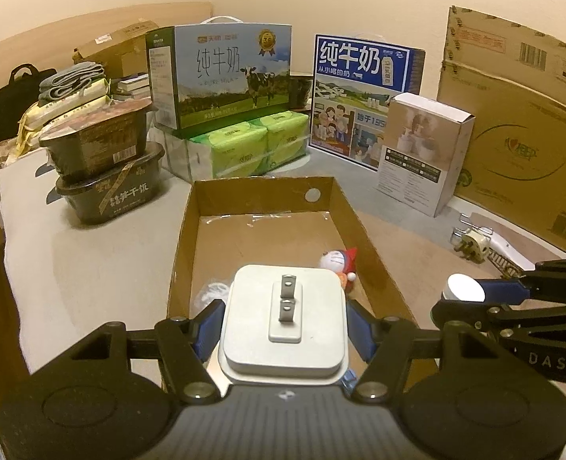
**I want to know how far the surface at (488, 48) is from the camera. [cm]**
36.8 cm

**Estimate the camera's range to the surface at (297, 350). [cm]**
11.3 cm

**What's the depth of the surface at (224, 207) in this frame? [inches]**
17.5 in

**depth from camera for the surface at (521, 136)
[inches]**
15.6 in

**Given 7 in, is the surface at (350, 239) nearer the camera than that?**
no

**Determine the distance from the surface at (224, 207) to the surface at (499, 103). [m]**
0.532 m

